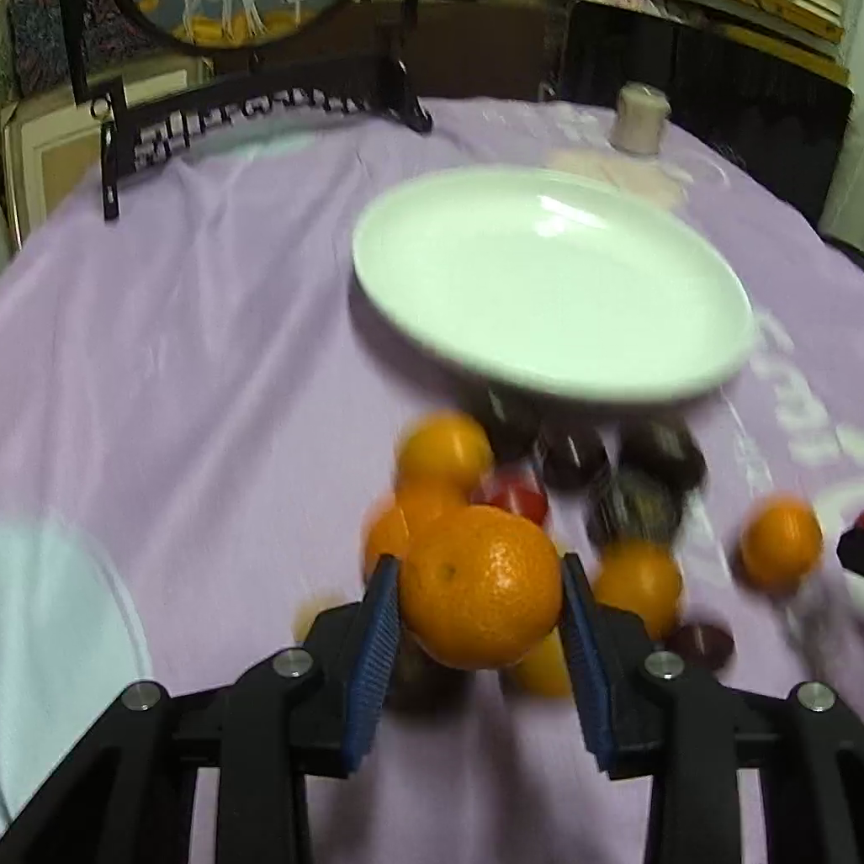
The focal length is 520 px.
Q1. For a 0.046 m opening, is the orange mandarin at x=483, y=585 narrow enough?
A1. yes

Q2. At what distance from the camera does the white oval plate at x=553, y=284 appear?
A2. 0.327 m

